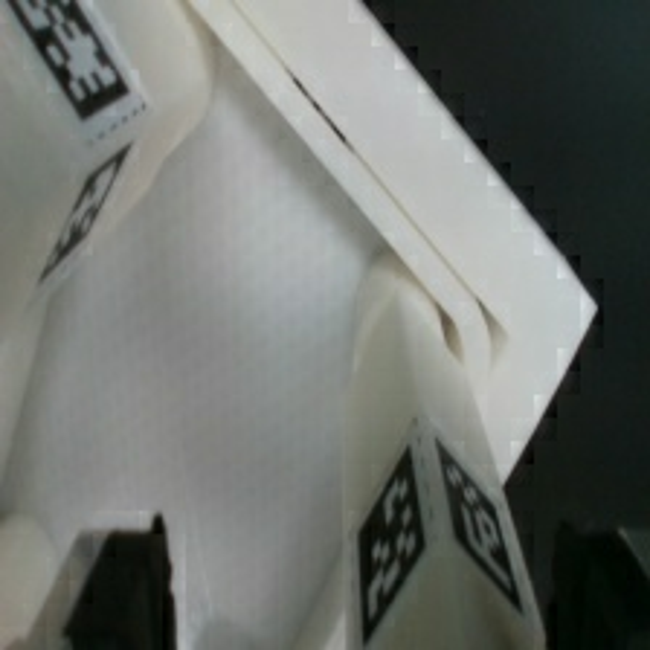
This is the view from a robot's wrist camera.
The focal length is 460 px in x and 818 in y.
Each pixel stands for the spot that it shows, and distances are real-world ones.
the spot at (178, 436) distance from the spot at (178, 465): 0.8 cm.
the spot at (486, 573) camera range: 9.3 cm.
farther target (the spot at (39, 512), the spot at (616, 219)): The spot at (39, 512).
